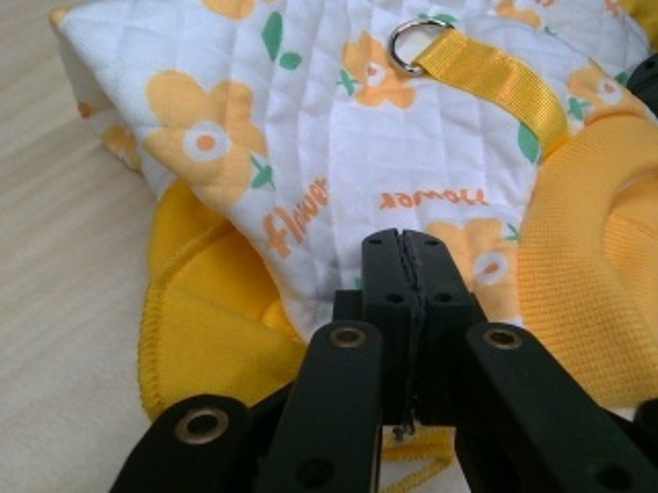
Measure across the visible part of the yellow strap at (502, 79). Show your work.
Physical size: about 1.5 cm
Edge pixels: (489, 99), (517, 59)
Size in the image = sqrt((517 - 489)^2 + (99 - 59)^2) = 49 px
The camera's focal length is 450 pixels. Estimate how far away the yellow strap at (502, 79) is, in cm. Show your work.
Depth = focal length * physical size / size in the image = 450 * 1.5 / 49 = 13.8 cm
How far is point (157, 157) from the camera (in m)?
0.09
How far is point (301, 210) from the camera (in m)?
0.10
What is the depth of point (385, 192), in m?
0.11
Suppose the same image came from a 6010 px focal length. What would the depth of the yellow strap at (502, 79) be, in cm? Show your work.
Depth = focal length * physical size / size in the image = 6010 * 1.5 / 49 = 184.0 cm
